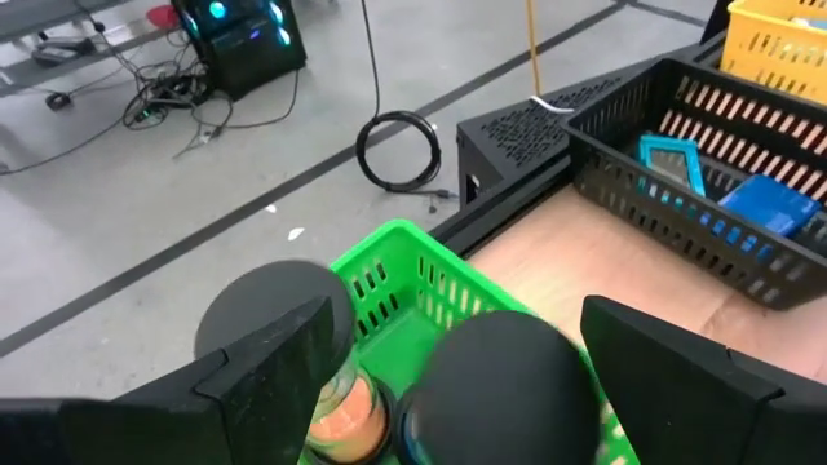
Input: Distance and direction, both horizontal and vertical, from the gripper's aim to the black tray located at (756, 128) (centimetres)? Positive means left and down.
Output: [-19.6, -3.1]
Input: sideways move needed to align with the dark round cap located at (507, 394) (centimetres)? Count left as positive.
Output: -0.9
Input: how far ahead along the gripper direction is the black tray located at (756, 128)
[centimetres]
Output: 16.4
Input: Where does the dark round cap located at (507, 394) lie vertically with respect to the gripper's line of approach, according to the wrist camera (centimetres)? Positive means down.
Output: +0.6
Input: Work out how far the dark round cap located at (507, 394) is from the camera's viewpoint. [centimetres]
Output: 8.8
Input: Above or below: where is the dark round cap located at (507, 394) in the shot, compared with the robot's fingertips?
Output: below
